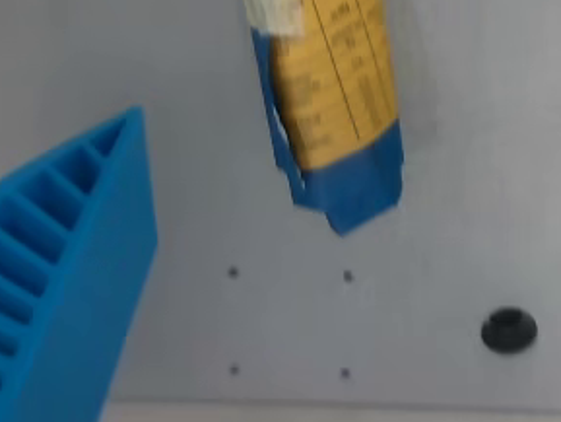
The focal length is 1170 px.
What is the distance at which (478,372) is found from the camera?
15.08 inches

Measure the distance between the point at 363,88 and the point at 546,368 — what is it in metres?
0.126

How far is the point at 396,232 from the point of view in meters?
0.361

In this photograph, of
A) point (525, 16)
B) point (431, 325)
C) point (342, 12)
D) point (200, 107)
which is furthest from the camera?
point (431, 325)

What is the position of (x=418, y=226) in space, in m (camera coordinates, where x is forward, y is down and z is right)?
(0.359, 0.005, 0.042)

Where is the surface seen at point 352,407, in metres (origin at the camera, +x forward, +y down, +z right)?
(0.393, 0.065, 0.024)

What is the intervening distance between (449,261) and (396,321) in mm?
28

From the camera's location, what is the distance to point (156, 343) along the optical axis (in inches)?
15.20

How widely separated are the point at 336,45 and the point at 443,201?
0.243 feet

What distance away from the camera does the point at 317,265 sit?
36.8cm

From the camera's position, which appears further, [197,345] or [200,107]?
[197,345]

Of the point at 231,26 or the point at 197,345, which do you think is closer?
the point at 231,26

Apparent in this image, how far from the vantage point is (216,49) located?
1.103 feet

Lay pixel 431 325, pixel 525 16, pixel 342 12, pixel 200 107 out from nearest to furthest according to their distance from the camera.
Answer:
pixel 342 12, pixel 525 16, pixel 200 107, pixel 431 325

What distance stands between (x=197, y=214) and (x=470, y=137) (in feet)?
0.285

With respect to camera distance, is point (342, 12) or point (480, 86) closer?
point (342, 12)

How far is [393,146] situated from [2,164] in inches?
4.69

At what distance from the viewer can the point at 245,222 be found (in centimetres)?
36.3

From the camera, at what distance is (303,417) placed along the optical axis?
39.6 cm

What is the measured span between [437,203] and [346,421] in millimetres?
87

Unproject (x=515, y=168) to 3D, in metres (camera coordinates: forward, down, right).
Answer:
(0.347, -0.013, 0.070)

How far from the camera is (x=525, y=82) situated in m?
0.334

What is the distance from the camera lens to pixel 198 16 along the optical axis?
1.089 feet
